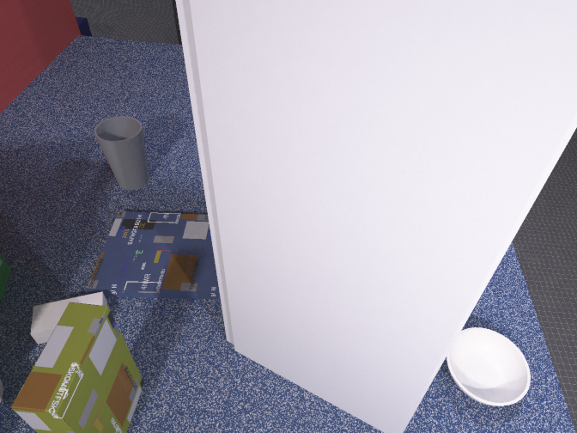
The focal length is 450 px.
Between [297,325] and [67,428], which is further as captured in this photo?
[297,325]

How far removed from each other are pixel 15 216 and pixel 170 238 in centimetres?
24.0

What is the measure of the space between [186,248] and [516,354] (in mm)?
442

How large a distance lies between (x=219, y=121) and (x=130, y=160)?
16.83 inches

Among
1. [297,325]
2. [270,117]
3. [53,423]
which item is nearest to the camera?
[270,117]

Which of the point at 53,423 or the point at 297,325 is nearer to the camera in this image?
the point at 53,423

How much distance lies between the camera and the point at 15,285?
1.983 ft

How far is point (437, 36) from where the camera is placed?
0.196 meters

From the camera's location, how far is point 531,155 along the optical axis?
0.207 metres

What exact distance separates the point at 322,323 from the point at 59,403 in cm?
21.1

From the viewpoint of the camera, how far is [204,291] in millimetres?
584

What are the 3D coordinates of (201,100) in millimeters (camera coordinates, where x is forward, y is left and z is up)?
(309, 58, 78)

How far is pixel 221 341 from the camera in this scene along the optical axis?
21.71 inches

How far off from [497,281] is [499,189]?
44.9cm

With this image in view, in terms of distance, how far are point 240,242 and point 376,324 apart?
5.18 inches

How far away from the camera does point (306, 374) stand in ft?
1.587

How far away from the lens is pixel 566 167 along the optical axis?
7.401ft

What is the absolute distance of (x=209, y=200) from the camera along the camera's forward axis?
37.9 centimetres

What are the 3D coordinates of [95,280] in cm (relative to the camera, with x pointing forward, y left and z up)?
(59.3, 24.5, -8.2)

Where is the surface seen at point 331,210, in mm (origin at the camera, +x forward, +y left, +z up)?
(303, -29, 4)

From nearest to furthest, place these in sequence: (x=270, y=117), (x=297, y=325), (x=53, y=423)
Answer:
(x=270, y=117)
(x=53, y=423)
(x=297, y=325)

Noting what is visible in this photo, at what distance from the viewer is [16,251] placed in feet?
2.113
